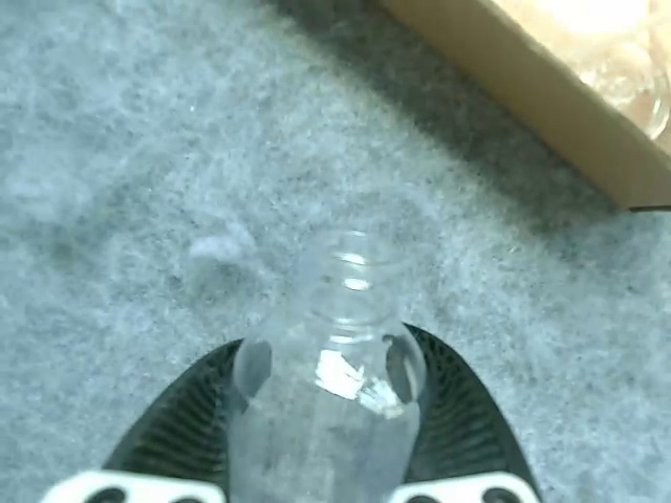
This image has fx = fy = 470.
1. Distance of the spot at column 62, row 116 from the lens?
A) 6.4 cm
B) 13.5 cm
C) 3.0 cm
B) 13.5 cm
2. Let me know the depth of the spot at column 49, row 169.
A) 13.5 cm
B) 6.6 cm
A) 13.5 cm
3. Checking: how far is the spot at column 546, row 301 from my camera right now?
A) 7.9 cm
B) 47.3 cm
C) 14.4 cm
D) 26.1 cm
C) 14.4 cm
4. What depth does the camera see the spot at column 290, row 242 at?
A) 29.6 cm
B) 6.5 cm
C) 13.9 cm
C) 13.9 cm
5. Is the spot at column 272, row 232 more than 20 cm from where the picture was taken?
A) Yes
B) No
B) No
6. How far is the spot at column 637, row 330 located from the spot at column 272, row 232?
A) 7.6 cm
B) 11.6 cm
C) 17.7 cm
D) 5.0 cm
B) 11.6 cm
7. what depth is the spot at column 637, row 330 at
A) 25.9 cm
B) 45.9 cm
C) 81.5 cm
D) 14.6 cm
D) 14.6 cm
